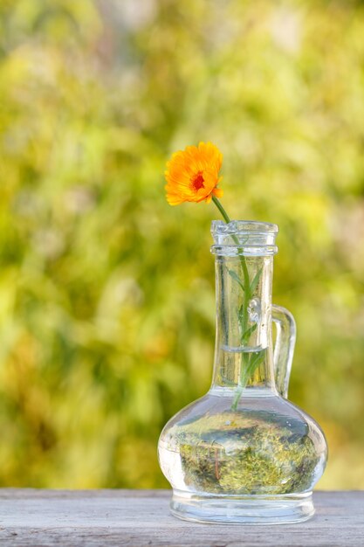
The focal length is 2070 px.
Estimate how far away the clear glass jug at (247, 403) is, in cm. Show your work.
Opposite edges: (243, 220), (241, 523)
True size ~ 17.3 cm
Size in the image = sqrt((243 - 241)**2 + (523 - 220)**2) = 303 px
Depth = focal length * true size / size in the image = 2070 * 17.3 / 303 = 118.2 cm
